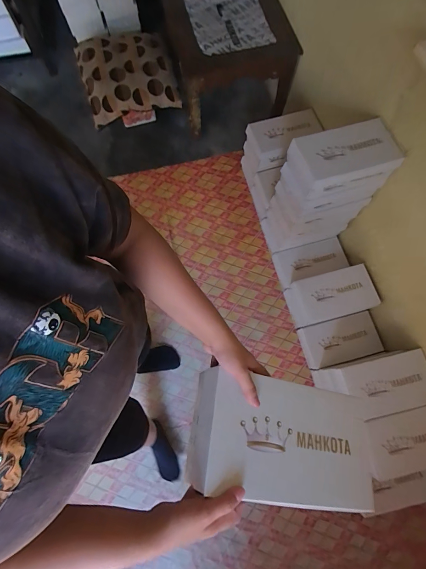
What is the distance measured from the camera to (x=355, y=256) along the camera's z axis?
1.216m

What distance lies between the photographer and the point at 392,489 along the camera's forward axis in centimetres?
102.3

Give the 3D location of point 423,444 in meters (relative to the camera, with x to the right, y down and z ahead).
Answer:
(0.638, 0.484, 0.910)

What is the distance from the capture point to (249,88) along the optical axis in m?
1.418

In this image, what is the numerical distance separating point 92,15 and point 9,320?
5.670 feet

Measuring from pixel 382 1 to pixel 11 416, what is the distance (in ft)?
4.075

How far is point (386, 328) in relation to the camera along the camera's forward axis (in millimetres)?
1128

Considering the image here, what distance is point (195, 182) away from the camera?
58.37 inches

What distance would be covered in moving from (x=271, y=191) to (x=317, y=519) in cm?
125.3

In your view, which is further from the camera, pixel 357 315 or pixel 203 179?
pixel 203 179

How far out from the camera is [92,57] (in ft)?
4.153

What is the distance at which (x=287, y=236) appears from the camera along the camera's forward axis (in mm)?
1175

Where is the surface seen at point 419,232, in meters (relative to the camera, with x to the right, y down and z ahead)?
(0.643, -0.162, 0.937)

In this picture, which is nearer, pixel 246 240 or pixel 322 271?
pixel 322 271

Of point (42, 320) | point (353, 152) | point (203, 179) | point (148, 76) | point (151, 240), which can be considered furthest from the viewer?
point (203, 179)

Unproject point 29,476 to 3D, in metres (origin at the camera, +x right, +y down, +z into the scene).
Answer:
(-0.134, 0.141, 0.220)

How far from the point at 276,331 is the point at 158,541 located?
1.003m

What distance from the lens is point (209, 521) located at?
36.0 centimetres

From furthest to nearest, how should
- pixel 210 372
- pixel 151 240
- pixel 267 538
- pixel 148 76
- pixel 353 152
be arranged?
pixel 148 76
pixel 267 538
pixel 353 152
pixel 210 372
pixel 151 240

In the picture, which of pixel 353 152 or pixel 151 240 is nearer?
pixel 151 240

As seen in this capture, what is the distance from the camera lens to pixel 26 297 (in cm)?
20.2

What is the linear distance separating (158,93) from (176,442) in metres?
1.438

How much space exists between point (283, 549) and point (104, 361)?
1.208m
